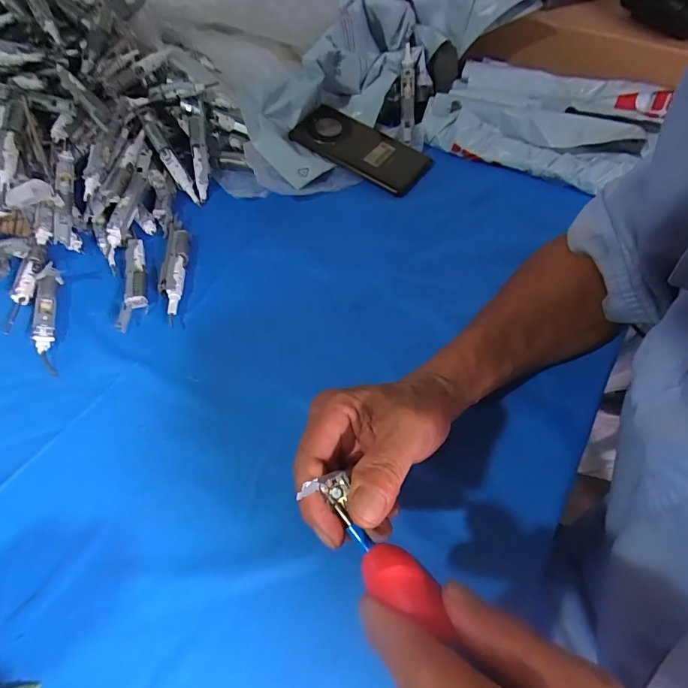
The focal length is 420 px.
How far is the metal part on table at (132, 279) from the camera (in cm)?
43.0
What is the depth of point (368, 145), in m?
0.508
